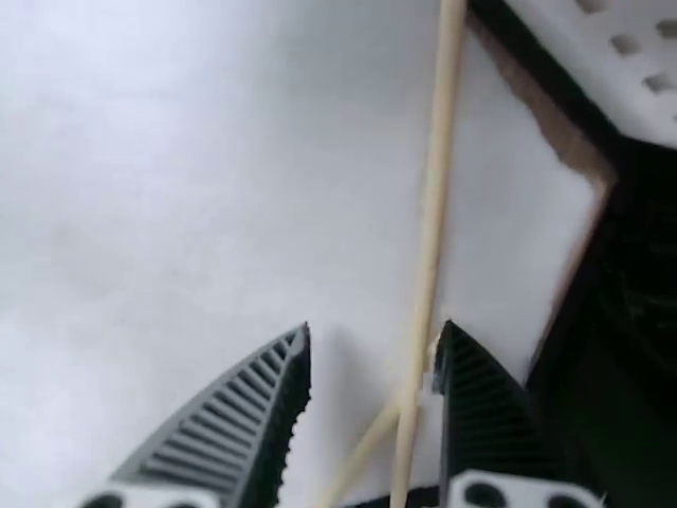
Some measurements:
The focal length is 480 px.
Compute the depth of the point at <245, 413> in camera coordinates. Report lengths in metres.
0.095 metres
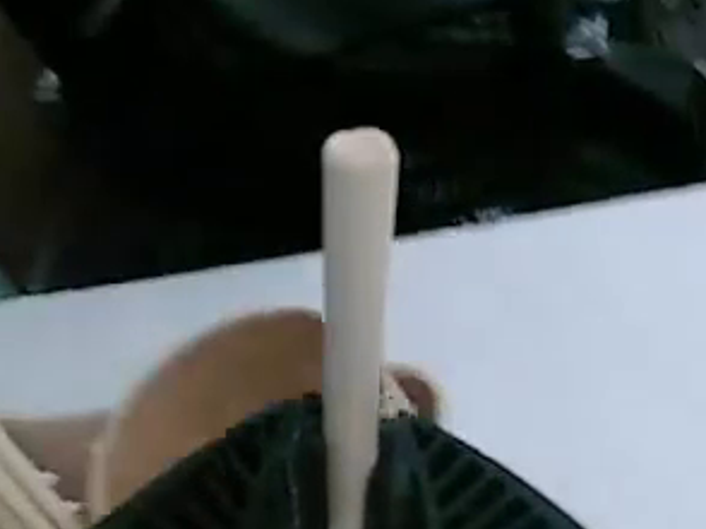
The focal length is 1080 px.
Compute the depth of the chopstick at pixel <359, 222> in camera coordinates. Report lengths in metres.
0.122 metres
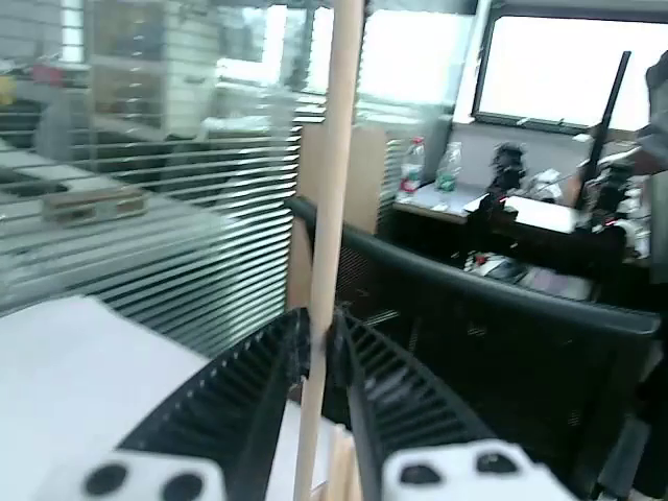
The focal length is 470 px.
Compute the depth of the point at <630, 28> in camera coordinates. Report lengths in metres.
1.848 metres
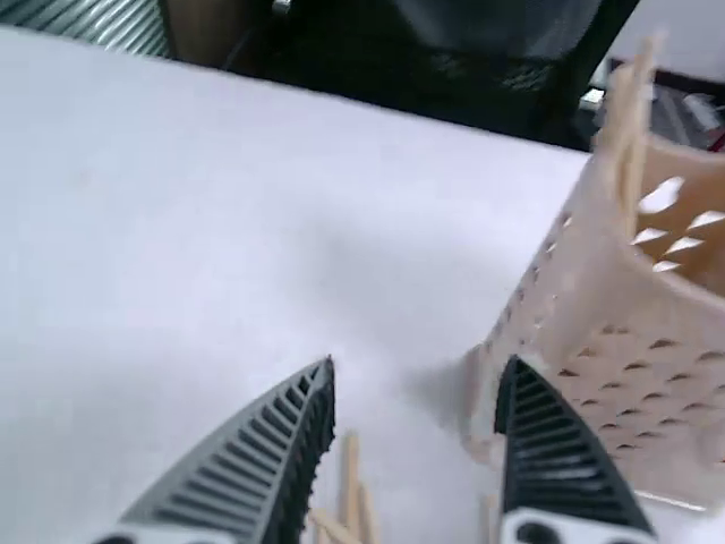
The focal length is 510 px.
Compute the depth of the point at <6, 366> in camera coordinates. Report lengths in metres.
0.257 metres
